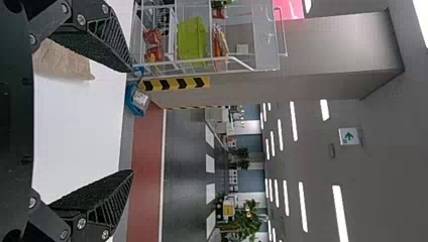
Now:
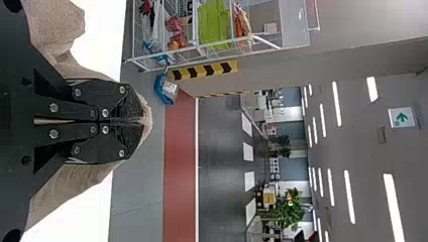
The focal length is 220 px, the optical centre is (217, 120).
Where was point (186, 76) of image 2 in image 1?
[157, 87]
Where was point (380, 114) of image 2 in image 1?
[331, 132]
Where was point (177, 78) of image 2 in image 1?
[148, 89]
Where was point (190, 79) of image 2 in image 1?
[161, 90]
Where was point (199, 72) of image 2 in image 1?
[171, 84]
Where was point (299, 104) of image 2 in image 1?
[258, 118]
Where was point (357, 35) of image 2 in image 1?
[317, 64]
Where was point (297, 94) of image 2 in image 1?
[256, 108]
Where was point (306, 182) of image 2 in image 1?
[262, 193]
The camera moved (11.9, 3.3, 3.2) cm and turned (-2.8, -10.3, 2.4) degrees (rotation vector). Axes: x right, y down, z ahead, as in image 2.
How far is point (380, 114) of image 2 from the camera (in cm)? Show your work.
Match in image 1: (331, 132)
Lens distortion: small
Without the rotation = (331, 132) rotated by (2.8, 10.3, -2.4) degrees = (387, 116)
Disparity in x = 387 - 380 = 7 px, too small to triangulate
Depth ≈ 348.8 cm
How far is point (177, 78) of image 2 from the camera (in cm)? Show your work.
Match in image 1: (148, 89)
Lens distortion: small
Without the rotation = (148, 89) rotated by (2.8, 10.3, -2.4) degrees = (188, 81)
Disparity in x = 188 - 177 = 11 px
Pixels from centre = 188 - 217 = -29 px
Depth = (focal length * move right - pixels from centre * move ahead) / disparity = (220 * 11.9 - (-29) * 3.2) / 11 = (2618 - (-92.8)) / 11 = 2710.8 / 11 = 246.4 cm
